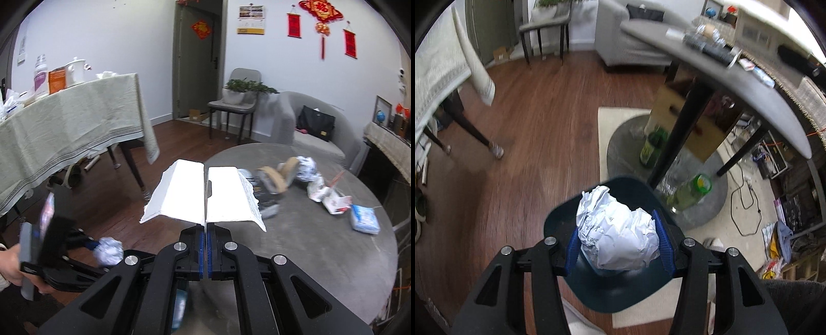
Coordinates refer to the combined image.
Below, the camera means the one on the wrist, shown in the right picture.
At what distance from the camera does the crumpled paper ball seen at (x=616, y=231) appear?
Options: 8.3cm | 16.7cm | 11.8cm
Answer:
8.3cm
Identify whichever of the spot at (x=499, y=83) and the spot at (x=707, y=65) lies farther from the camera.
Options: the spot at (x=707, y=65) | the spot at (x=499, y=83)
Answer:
the spot at (x=499, y=83)
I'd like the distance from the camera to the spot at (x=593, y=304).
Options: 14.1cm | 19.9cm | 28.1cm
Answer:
19.9cm
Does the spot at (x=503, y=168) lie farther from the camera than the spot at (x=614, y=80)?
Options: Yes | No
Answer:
No
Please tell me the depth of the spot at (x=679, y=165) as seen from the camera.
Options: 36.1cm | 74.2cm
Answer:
36.1cm
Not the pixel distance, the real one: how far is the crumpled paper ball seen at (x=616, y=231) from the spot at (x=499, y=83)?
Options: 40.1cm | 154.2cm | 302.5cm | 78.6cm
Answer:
154.2cm
